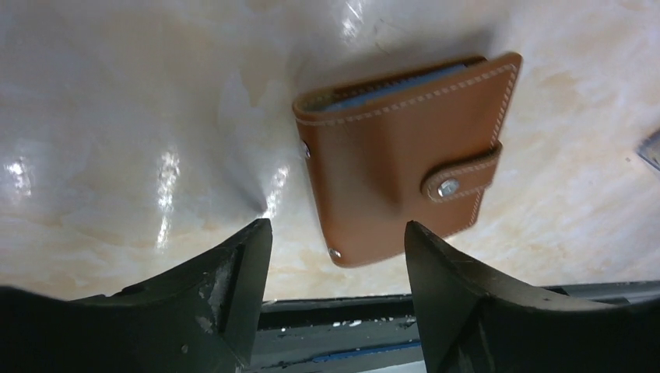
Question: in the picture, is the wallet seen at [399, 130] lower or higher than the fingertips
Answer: Higher

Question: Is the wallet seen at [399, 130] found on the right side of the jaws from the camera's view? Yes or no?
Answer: Yes

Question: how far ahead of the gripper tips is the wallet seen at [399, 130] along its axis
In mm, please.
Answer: 8 millimetres

